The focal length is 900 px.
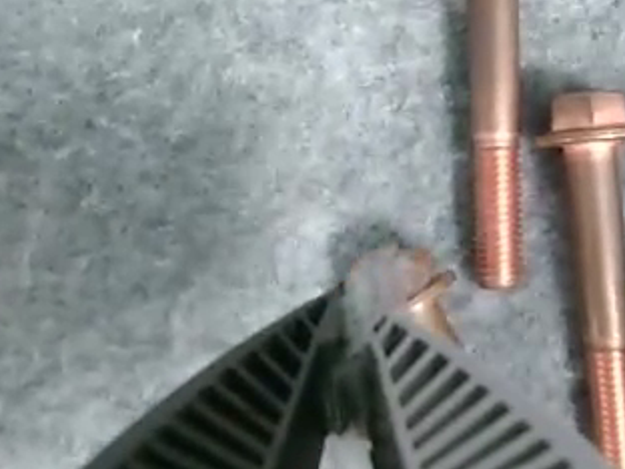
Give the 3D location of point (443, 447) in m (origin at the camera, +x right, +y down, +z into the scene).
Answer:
(0.014, 0.022, 0.096)

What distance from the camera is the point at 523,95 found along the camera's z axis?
0.567ft

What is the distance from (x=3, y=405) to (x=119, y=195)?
0.152ft

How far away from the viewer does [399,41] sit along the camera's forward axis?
0.176m

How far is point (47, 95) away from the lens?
18.5 centimetres

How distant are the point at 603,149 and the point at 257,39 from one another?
0.071 metres

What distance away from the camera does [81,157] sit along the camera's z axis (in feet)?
0.601

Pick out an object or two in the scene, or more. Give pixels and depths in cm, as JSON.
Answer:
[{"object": "bolt", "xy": [421, 285], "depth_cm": 16.7}]

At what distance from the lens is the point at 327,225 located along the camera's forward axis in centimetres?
17.6

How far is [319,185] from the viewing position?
177mm

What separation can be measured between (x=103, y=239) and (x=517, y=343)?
0.083 metres

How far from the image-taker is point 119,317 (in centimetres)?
18.1

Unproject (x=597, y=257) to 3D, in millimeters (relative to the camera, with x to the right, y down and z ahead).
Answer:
(52, 4, 163)

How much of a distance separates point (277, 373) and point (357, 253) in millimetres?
62

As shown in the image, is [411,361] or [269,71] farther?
[269,71]

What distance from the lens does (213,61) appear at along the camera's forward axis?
0.180 metres

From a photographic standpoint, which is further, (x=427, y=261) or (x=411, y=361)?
(x=427, y=261)

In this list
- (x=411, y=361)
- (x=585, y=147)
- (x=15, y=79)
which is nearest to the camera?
(x=411, y=361)
